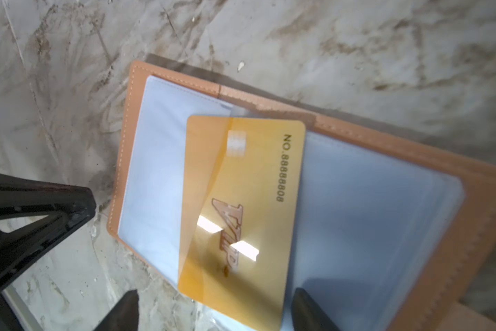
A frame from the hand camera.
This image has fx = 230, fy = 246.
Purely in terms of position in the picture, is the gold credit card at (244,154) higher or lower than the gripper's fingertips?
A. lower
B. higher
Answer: B. higher
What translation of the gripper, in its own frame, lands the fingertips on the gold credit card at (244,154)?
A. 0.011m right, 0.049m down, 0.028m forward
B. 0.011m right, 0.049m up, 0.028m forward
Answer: B. 0.011m right, 0.049m up, 0.028m forward
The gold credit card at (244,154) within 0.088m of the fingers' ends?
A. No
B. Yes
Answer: B. Yes
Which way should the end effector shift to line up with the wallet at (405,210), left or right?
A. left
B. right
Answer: B. right
